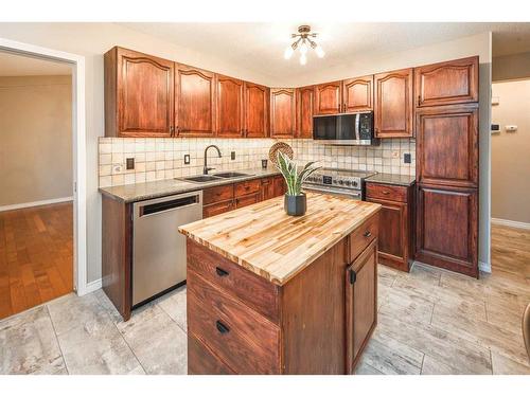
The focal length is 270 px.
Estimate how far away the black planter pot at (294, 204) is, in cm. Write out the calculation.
Edges: (295, 195), (295, 216)
Actual size ≈ 12.5 cm
Size in the image = 216 - 195 = 21 px
Distance from the camera = focal length · actual size / size in the image = 270 · 12.5 / 21 = 160.7 cm
